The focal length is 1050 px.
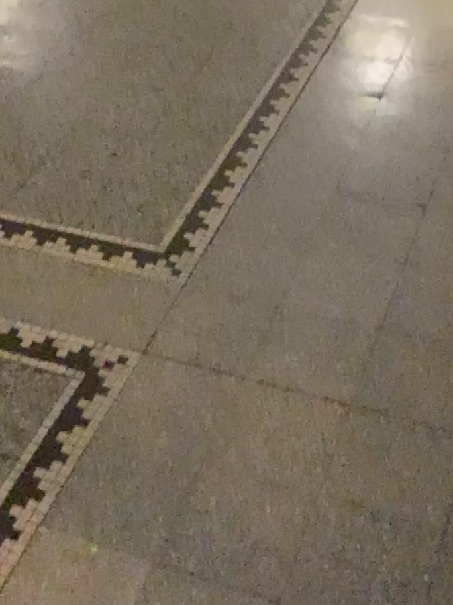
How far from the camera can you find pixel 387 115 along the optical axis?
2.55 m

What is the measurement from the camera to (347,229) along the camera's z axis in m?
2.23

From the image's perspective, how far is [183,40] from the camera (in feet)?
9.47

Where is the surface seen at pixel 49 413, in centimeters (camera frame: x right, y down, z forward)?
(-32, 20, 189)

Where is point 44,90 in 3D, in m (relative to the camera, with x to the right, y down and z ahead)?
(-0.48, -0.56, 2.72)

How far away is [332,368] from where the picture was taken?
194 cm

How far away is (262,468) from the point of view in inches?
70.0

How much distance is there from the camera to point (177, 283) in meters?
2.12

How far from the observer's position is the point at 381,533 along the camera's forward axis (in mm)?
1677

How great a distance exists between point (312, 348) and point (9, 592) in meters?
0.70

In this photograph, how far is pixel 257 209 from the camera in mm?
2291

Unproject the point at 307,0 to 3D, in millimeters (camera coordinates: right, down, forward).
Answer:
(239, -884, 3033)

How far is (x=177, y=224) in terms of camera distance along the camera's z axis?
7.43 ft
